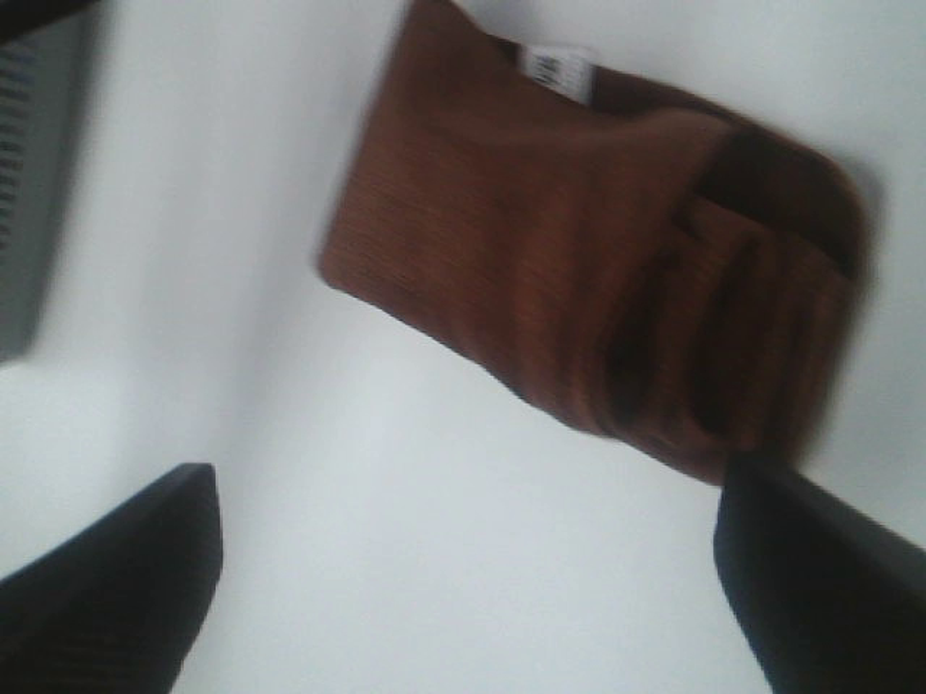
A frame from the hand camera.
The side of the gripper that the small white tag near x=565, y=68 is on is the right.
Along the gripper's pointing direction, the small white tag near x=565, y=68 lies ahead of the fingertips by 17.1cm.
